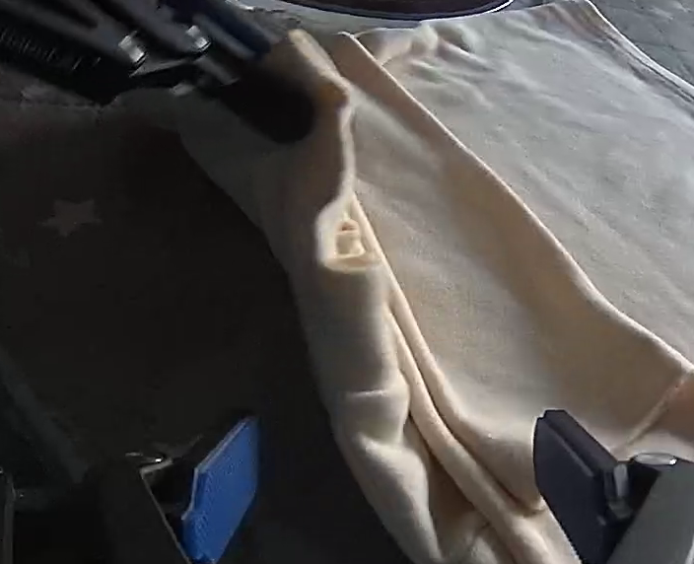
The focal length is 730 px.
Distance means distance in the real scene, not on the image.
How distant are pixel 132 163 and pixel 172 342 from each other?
0.093m

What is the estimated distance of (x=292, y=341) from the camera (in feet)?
0.748

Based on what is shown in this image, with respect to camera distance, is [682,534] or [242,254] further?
[242,254]

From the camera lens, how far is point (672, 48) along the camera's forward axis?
45.7cm

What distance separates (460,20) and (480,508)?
308mm

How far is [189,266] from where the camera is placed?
0.244 metres

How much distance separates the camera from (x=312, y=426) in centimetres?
20.7

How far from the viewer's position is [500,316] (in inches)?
9.24

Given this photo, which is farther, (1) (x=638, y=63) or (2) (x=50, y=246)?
(1) (x=638, y=63)

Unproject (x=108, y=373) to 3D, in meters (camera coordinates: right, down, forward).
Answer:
(-0.071, 0.027, 0.208)

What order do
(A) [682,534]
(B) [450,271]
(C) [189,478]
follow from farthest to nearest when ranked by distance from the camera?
(B) [450,271] > (C) [189,478] > (A) [682,534]

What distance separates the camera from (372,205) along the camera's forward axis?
0.867 ft

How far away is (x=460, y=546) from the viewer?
0.541 ft

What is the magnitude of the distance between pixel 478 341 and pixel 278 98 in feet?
0.322

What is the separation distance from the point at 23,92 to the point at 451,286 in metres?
0.212

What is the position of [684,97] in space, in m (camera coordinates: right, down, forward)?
(0.199, -0.109, 0.391)

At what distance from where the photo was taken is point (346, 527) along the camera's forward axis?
18.6cm

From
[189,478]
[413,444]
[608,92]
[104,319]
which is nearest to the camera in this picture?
[189,478]

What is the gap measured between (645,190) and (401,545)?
8.50 inches

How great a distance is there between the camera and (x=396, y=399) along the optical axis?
173mm

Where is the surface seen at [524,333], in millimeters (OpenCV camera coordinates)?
(57, 17, 230)

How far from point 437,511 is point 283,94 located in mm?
130

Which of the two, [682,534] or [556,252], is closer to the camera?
[682,534]
